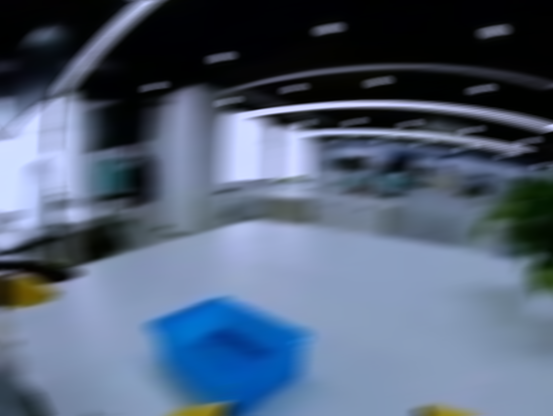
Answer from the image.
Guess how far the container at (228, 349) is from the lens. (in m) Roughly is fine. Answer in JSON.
{"estimate_m": 0.35}
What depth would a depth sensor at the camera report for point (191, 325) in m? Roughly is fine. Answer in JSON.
{"estimate_m": 0.37}
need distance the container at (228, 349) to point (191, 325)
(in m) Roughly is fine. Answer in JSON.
{"estimate_m": 0.06}
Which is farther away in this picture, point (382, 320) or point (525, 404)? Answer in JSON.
{"estimate": "point (382, 320)"}
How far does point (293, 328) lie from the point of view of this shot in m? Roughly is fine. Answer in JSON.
{"estimate_m": 0.31}
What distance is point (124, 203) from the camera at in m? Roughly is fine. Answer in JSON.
{"estimate_m": 2.24}
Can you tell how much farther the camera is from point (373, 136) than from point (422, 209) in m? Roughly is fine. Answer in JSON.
{"estimate_m": 3.52}
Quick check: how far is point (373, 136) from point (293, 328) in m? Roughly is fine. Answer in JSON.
{"estimate_m": 5.29}
